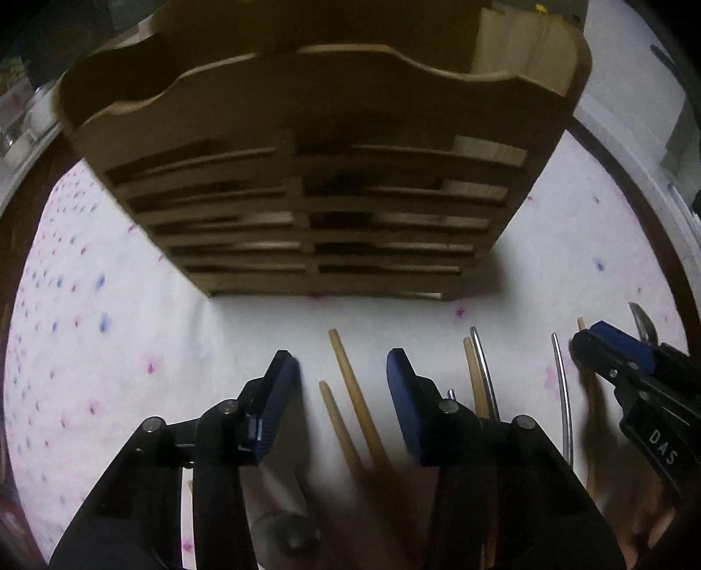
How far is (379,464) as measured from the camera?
0.10 m

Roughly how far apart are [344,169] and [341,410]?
0.10 metres

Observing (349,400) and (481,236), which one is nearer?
(481,236)

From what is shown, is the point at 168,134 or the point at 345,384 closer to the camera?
the point at 168,134

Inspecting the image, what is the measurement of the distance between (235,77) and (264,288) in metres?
0.10

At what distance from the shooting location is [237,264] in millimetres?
109

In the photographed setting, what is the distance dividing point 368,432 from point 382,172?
0.340 feet

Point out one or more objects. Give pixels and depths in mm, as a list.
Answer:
- slatted wooden utensil holder (316, 184): 71 mm
- metal chopstick (484, 373): 116 mm

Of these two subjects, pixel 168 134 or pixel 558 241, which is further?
pixel 558 241

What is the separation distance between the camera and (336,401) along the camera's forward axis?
115mm

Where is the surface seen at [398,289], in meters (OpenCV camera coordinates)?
(0.029, 0.001, 0.128)

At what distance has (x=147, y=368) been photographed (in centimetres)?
12.1

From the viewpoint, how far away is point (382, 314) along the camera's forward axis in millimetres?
133

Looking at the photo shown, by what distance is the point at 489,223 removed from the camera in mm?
82

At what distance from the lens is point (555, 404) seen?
103mm

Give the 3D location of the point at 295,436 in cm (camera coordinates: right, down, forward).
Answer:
(-1.9, 6.7, 10.8)

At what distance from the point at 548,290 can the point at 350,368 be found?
0.13 m

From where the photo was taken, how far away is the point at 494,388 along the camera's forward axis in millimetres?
112
